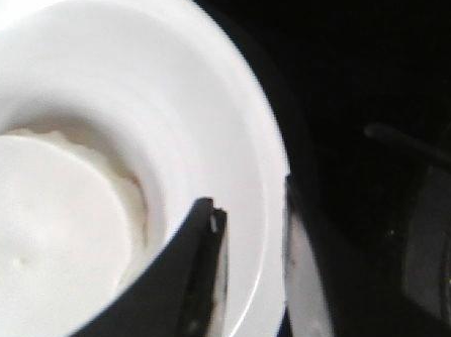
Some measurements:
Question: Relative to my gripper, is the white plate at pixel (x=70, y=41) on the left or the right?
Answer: left

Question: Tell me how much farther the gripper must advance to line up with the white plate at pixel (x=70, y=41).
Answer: ~9.3 cm

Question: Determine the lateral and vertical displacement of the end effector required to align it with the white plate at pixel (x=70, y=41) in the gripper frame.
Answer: left by 7.2 cm; up by 2.2 cm

